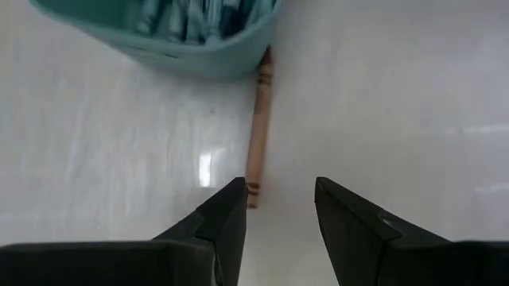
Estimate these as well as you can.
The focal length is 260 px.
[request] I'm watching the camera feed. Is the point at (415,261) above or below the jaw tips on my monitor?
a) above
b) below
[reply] b)
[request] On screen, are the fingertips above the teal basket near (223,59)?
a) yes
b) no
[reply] b)
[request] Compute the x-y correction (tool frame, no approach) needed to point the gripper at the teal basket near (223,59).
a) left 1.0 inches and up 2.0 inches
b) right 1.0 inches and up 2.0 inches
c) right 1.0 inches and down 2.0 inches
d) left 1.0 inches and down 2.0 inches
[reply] a)
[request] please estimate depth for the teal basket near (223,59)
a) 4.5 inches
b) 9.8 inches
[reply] a)
